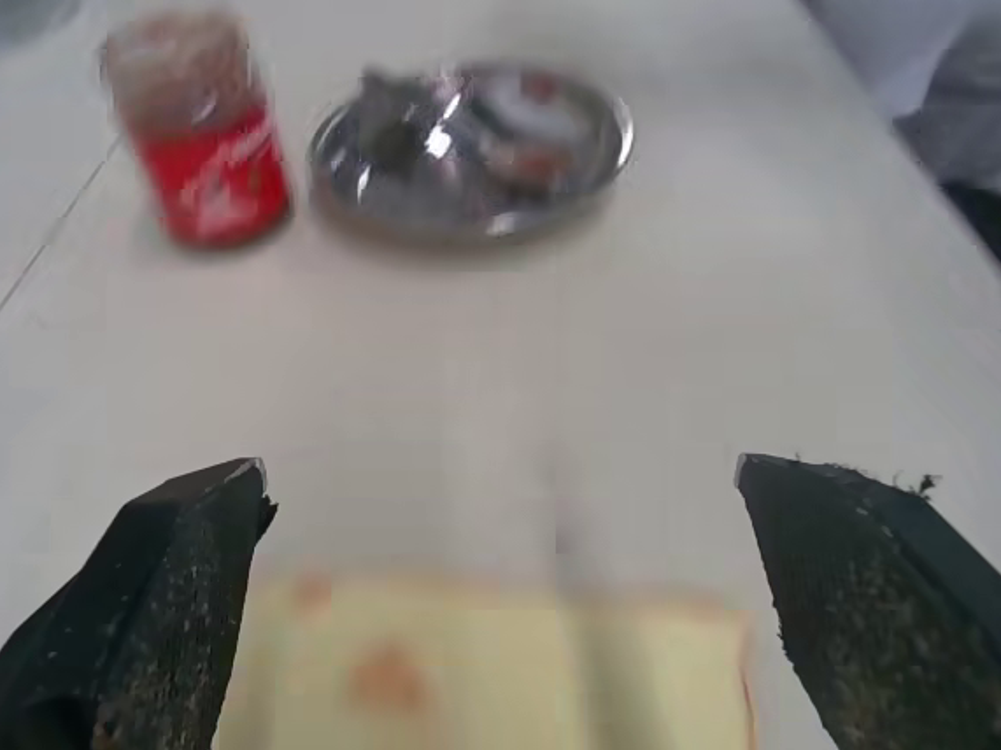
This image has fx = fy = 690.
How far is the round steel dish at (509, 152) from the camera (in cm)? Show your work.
Physical size ≈ 14.0 cm
Edge pixels: (311, 152), (630, 152)
Apparent size = 630 − 311 = 319 px
Depth = focal length × physical size ÷ apparent size = 690 × 14.0 ÷ 319 = 30.3 cm
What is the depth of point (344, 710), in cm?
15.7
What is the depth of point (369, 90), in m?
0.329
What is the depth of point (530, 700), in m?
0.157
